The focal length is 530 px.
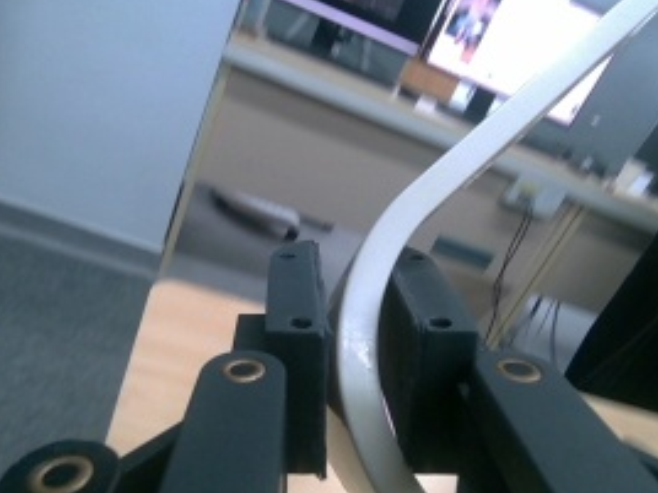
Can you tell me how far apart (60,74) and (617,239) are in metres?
1.667

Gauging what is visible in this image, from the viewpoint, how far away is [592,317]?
184.4 cm

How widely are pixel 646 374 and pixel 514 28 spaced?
110.3 cm

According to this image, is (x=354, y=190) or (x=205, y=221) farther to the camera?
(x=205, y=221)

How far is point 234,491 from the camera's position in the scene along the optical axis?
0.052 meters

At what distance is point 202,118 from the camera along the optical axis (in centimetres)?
139.5

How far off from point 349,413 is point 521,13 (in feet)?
6.254

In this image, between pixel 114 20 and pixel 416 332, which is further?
pixel 114 20

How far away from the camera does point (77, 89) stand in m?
1.297

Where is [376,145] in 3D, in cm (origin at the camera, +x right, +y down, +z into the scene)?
(13.0, -27.9, 150.4)

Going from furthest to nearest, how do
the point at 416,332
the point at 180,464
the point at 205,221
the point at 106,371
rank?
1. the point at 205,221
2. the point at 106,371
3. the point at 416,332
4. the point at 180,464

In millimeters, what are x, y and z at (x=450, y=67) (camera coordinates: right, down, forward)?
(392, -584, 1780)

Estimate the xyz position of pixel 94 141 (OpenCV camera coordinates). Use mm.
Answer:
(-616, -277, 1361)

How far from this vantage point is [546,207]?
5.342 ft

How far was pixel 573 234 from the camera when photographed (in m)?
1.689

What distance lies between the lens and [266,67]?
4.462 ft

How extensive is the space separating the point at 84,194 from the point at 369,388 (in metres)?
1.509

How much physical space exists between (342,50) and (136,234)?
92.1 cm

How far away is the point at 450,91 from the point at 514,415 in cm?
194.3

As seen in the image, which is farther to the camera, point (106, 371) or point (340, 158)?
point (340, 158)

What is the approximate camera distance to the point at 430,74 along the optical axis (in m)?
1.818

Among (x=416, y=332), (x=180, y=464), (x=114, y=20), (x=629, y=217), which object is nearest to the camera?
(x=180, y=464)

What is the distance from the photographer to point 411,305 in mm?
84
